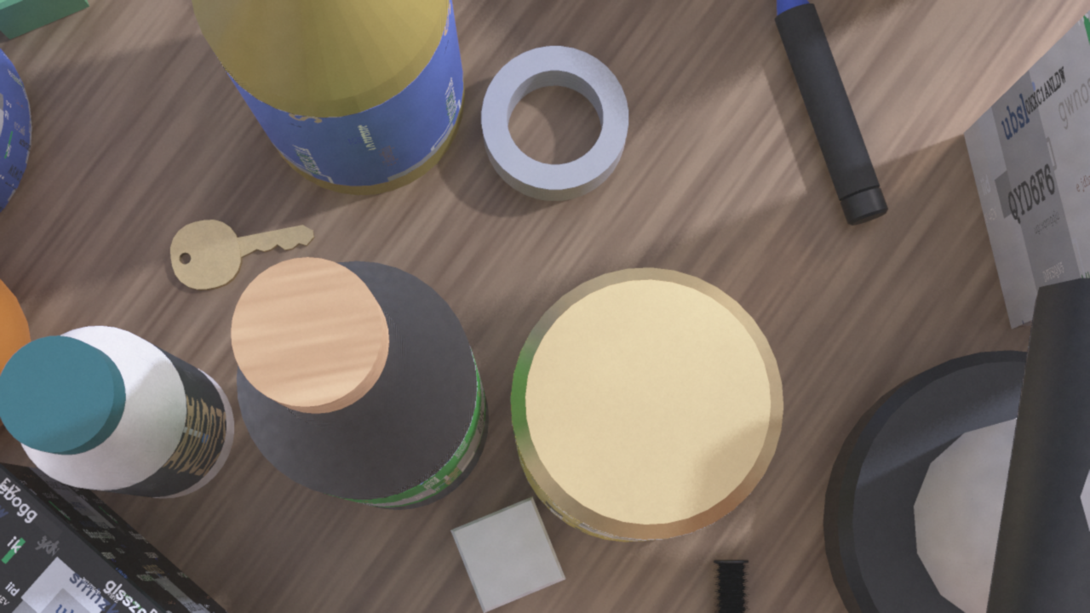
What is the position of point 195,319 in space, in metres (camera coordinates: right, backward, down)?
(-0.117, -0.574, 0.004)

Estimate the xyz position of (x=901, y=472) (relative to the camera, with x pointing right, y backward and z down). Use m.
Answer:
(0.111, -0.534, 0.052)

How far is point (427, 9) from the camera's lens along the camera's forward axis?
458 millimetres

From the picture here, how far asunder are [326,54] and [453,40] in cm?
7.0

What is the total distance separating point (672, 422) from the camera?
46.0 cm

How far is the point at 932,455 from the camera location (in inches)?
21.04

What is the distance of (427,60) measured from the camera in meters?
0.48

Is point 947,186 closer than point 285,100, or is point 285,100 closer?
point 285,100

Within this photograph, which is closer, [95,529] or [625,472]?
[625,472]

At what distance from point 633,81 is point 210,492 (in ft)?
0.65

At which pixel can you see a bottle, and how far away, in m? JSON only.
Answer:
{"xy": [358, 382], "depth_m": 0.340}

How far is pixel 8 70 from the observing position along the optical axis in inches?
22.20

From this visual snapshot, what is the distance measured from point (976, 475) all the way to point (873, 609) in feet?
0.26

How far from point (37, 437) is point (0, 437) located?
0.465 ft

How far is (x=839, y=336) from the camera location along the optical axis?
57.5 centimetres

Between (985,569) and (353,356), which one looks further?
(985,569)

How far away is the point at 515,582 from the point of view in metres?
0.54

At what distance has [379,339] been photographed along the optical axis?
34.1 cm
